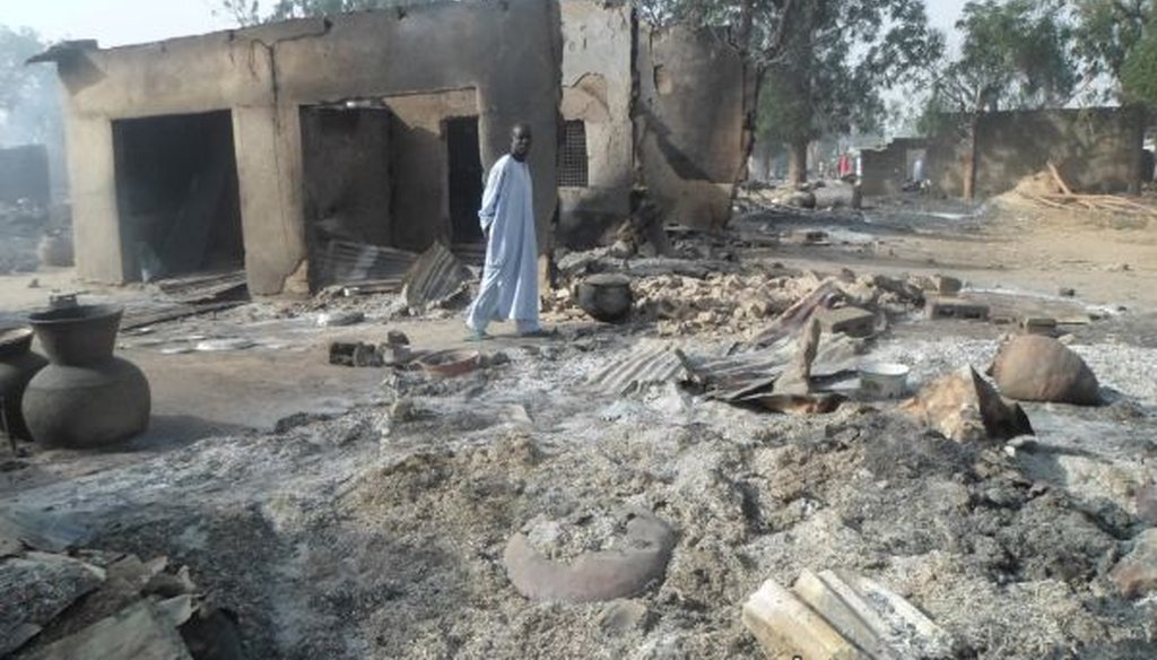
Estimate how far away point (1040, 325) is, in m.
7.066
